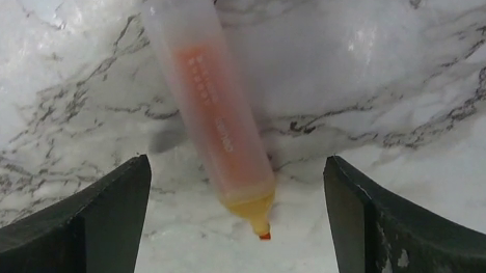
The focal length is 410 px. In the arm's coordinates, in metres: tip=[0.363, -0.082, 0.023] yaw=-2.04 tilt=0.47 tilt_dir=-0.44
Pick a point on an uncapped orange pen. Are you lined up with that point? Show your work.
Uncapped orange pen: at (213, 104)
Going straight down, the gripper lands at: (235, 165)
Offset right in the picture ≈ -0.007 m
Offset up in the picture ≈ 0.025 m
Picture right, in the arm's axes = (cos(yaw), sin(yaw)) = (cos(-2.04), sin(-2.04)) = (-0.452, -0.892)
Picture up, in the arm's axes = (-sin(yaw), cos(yaw)) = (0.892, -0.452)
Move = offset right × picture right + offset up × picture up = -0.007 × (-0.452, -0.892) + 0.025 × (0.892, -0.452) = (0.025, -0.005) m
Target = tip + move = (0.363, -0.082) + (0.025, -0.005) = (0.388, -0.087) m
Length of the move = √(0.025² + (-0.005)²) = 0.025 m
Lined up (within 0.02 m)? 0.025 ≥ 0.02, so no
